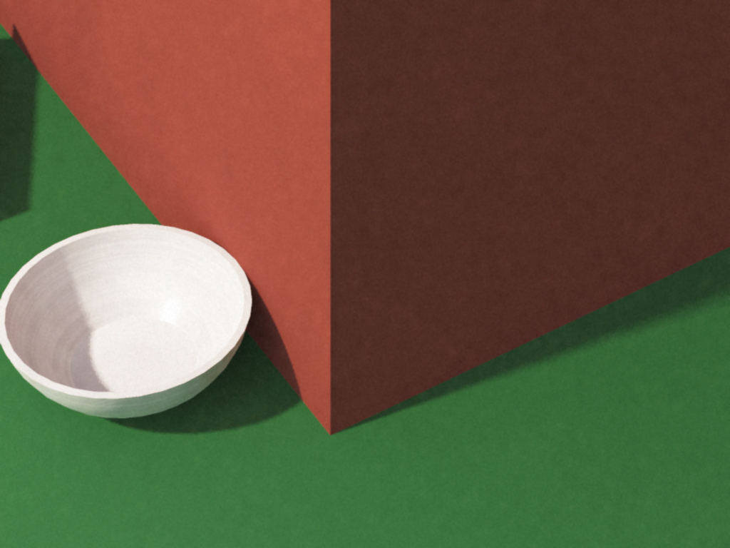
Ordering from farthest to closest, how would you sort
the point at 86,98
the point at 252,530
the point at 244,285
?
the point at 86,98
the point at 244,285
the point at 252,530

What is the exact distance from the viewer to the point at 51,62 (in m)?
0.647

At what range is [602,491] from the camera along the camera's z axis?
473 mm

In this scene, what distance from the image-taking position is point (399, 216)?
43.7 centimetres

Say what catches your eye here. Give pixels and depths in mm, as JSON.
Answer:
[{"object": "bowl", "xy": [125, 319], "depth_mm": 531}]

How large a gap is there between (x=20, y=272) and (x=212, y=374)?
0.094 meters

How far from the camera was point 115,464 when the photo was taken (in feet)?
1.570

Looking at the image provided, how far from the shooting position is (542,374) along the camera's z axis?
518 millimetres

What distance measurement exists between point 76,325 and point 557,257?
0.200m

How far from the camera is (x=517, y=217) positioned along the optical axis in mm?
475

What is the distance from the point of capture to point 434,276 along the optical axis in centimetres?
46.8

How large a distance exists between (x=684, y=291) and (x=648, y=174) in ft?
0.242

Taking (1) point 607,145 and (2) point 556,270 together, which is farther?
(2) point 556,270

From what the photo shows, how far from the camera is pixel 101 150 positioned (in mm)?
625

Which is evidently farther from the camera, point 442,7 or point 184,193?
point 184,193

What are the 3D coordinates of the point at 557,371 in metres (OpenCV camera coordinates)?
(0.079, 0.040, 0.519)

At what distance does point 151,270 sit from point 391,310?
12.1 centimetres

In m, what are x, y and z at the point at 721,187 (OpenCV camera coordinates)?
(0.154, -0.037, 0.544)
